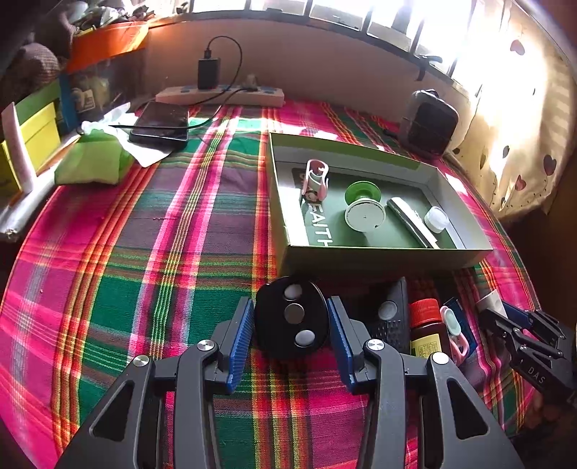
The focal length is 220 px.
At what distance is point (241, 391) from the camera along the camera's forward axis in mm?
100

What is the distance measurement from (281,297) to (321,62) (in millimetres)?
540

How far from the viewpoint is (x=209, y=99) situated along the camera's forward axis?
324mm

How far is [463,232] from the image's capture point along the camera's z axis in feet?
0.712

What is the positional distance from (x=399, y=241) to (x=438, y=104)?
0.340 m

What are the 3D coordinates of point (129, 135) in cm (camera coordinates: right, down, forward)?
(-17.9, -12.4, 18.1)

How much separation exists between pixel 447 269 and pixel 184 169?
287mm

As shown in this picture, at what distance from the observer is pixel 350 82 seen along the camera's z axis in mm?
425

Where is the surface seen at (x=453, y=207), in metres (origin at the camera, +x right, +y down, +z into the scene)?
(0.220, -0.050, 0.232)

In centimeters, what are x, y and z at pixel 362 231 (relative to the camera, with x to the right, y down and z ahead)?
(6.5, -1.2, 18.9)

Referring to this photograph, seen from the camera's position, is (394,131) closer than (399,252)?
No

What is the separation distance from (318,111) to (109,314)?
0.472 meters

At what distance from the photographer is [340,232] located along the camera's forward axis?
0.598 ft

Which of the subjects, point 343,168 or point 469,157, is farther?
point 469,157

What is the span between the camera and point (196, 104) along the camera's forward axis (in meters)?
0.322

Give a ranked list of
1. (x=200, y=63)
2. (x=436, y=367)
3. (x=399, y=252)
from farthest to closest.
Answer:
(x=200, y=63)
(x=399, y=252)
(x=436, y=367)

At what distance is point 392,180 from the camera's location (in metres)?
0.259

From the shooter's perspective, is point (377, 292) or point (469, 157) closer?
point (377, 292)

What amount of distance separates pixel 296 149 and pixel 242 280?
15.5 cm

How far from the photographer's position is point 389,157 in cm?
24.0

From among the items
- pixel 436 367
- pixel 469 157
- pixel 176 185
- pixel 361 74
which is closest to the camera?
pixel 436 367

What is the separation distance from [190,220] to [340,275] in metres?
0.122

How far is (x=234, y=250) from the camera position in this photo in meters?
0.155
